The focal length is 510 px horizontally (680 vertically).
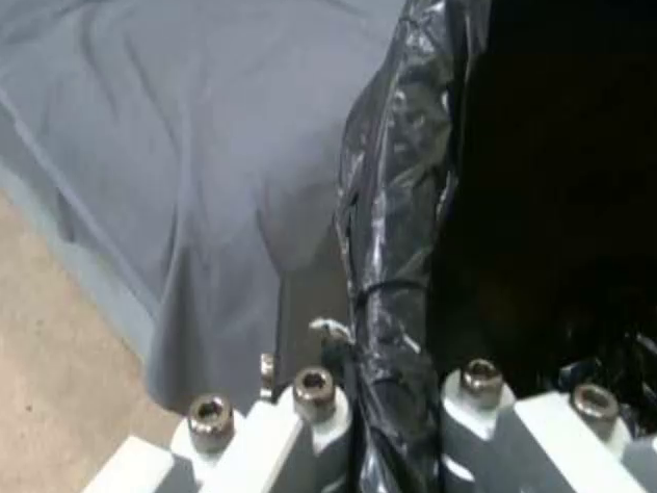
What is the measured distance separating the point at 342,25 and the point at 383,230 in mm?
538

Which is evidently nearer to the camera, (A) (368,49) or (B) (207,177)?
(B) (207,177)

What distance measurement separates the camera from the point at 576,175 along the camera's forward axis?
200mm

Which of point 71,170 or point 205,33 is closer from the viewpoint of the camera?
point 71,170

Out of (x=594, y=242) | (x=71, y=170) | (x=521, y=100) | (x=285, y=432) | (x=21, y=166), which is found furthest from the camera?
(x=21, y=166)

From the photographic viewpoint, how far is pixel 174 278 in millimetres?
403

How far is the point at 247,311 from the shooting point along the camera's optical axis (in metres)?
0.417

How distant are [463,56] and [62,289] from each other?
2.813 ft

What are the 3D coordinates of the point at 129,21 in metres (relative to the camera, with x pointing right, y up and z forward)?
(-0.266, 0.225, 0.675)

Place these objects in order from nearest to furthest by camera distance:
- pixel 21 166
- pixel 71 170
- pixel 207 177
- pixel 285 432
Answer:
pixel 285 432 < pixel 207 177 < pixel 71 170 < pixel 21 166

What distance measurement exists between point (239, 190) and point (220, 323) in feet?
0.274

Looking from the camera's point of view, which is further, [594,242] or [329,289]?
[594,242]

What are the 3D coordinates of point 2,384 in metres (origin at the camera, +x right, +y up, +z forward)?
(-0.466, -0.148, 0.697)

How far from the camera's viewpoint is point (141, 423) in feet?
2.072

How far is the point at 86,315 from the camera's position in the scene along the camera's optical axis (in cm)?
77.8

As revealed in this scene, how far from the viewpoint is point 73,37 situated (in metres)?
0.638

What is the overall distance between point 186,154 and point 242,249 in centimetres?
8.5

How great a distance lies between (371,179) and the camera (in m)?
0.110

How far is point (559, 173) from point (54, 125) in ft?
1.627

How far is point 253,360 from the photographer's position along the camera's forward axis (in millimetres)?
432

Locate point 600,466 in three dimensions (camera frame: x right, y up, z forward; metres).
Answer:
(0.039, -0.024, 0.075)

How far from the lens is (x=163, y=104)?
0.499m

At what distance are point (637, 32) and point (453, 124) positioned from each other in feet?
0.339
